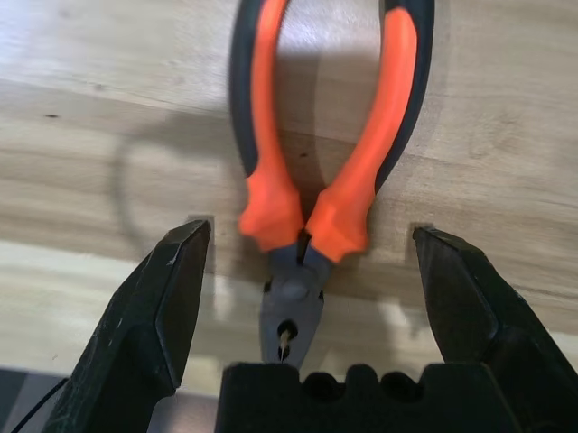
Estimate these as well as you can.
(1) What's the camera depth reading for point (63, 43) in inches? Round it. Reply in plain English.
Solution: About 4 inches from the camera.
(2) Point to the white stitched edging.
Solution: I can't spot any white stitched edging.
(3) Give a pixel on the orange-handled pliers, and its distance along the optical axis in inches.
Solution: (323, 196), 4 inches
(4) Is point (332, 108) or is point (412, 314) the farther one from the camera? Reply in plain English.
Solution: The farther one is point (412, 314).
